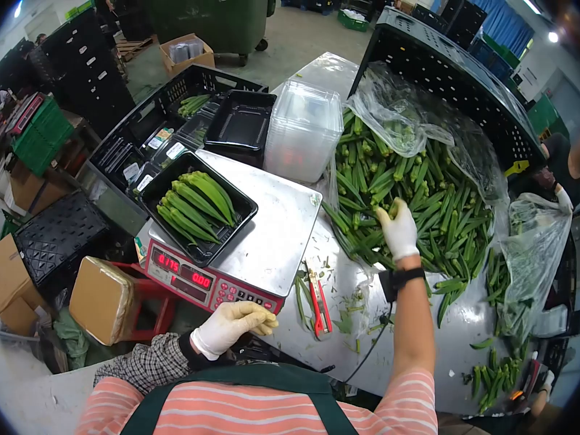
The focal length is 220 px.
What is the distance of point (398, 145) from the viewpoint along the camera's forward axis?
1.417 ft

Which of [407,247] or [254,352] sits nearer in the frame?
[407,247]

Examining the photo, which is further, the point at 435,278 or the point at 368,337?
the point at 435,278

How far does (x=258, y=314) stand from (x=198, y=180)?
249mm

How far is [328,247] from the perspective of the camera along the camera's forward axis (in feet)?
1.719

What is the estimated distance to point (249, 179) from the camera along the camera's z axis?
438mm

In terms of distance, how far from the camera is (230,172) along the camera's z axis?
1.434ft

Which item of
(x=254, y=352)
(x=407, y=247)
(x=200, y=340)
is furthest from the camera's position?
(x=254, y=352)

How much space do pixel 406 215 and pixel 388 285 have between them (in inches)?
5.64

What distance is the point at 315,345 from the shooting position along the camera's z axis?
43.4 centimetres

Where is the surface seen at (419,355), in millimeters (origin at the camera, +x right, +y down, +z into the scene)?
(211, 220, 260)

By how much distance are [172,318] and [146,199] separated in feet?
3.100

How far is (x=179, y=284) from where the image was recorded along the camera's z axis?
401 millimetres

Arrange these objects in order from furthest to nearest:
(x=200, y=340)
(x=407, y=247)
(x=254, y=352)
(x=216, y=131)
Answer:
(x=216, y=131), (x=254, y=352), (x=407, y=247), (x=200, y=340)

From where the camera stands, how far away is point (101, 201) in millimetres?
1249

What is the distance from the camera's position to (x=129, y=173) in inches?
23.55

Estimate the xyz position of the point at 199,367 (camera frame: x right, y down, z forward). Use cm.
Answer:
(-13.1, 22.1, 25.1)

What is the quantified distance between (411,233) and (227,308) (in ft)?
1.128

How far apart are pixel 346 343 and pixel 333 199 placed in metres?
0.343

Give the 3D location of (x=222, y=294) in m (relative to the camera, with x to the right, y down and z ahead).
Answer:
(-0.129, 0.149, 0.397)

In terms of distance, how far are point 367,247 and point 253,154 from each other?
33.8 centimetres

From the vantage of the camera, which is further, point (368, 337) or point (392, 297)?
point (368, 337)

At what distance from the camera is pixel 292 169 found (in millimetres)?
549
